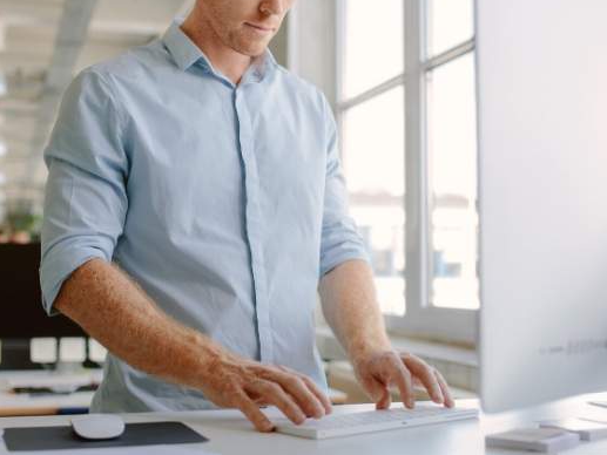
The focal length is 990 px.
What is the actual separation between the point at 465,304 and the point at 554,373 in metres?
3.00

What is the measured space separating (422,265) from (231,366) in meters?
3.13

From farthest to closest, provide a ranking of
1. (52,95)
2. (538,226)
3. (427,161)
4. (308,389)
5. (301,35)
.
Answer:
(52,95) → (301,35) → (427,161) → (308,389) → (538,226)

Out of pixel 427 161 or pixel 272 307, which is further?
pixel 427 161

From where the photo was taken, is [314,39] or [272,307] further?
[314,39]

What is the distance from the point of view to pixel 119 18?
345 inches

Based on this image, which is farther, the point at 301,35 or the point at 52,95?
the point at 52,95

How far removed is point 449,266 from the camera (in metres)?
4.08

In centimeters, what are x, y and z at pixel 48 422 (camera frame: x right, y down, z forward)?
(-33, 26, 131)

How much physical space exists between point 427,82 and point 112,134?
115 inches

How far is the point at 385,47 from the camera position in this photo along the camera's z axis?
4798 mm

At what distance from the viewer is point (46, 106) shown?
38.0 ft

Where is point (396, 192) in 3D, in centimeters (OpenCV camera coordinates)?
(43, -16, 460)

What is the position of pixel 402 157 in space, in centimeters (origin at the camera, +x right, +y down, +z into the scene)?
(45, -32, 451)

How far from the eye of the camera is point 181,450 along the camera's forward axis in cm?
103

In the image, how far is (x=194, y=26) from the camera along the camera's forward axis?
1.69 m

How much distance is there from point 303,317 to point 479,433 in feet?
1.57

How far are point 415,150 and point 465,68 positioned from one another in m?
0.51

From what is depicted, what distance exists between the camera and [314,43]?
5.47m

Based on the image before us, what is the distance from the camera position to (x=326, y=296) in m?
1.77

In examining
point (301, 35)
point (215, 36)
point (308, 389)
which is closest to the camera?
point (308, 389)

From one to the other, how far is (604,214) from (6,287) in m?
3.06

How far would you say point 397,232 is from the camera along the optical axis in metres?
4.58
